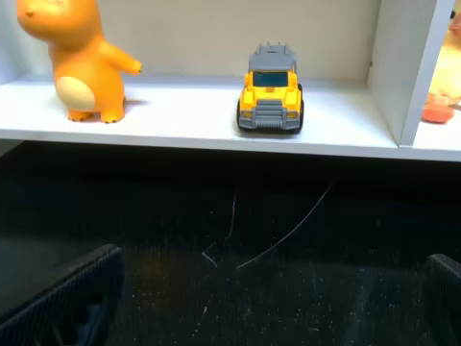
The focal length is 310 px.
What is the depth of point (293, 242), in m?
0.307
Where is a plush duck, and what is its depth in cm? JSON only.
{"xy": [453, 78], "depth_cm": 31.8}
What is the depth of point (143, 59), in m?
0.464
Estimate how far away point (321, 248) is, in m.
0.301
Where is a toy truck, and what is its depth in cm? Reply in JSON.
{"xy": [270, 104], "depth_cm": 27.5}
